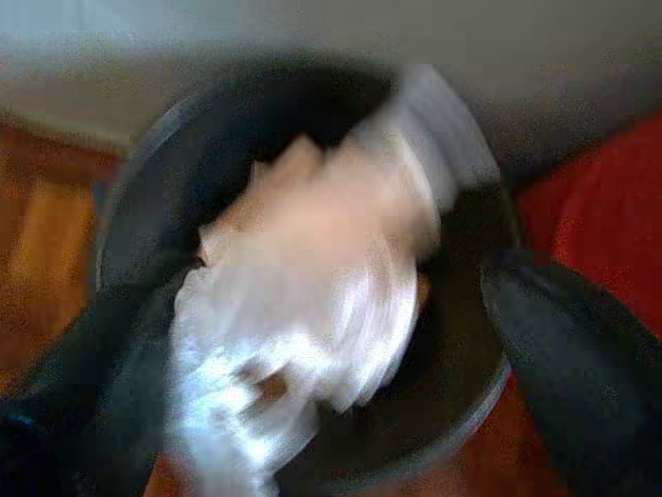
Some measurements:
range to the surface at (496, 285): 9.3 centimeters
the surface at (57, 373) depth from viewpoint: 5.9 centimeters
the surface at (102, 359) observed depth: 6.2 centimeters
